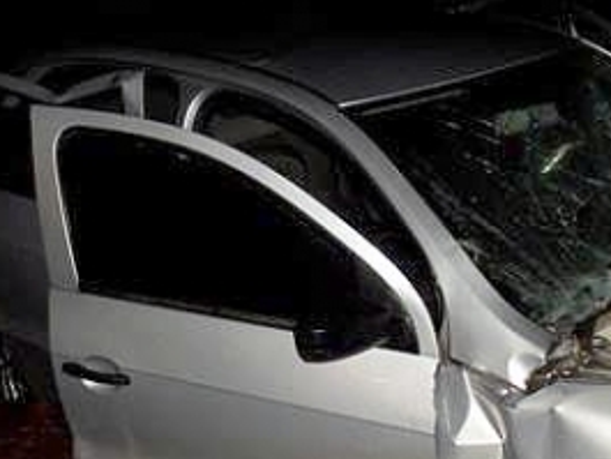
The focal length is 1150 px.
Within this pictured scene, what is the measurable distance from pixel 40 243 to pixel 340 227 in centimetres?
153

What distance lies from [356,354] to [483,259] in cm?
48

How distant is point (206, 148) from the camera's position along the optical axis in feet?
11.1

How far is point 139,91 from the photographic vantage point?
3.66m

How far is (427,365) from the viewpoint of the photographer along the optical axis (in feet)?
10.1

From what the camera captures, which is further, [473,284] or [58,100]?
[58,100]

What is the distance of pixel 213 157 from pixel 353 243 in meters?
0.52

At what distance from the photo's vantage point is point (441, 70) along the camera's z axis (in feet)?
12.4

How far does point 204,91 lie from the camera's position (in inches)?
145

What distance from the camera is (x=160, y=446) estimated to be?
11.7 ft

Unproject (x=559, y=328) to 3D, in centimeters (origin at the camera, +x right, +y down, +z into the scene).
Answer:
(70, 27, 312)

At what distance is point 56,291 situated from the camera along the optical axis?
3741 millimetres

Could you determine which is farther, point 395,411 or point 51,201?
point 51,201

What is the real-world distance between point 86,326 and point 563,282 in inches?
57.7

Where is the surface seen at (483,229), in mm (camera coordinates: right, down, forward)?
(518, 0, 3337)

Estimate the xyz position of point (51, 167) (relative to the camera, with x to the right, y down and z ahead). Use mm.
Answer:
(-797, -194, 3735)

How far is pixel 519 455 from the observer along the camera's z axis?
2.99 meters

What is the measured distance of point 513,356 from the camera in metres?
3.01

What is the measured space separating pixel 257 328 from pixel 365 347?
41cm

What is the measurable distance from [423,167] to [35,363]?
1.79 m
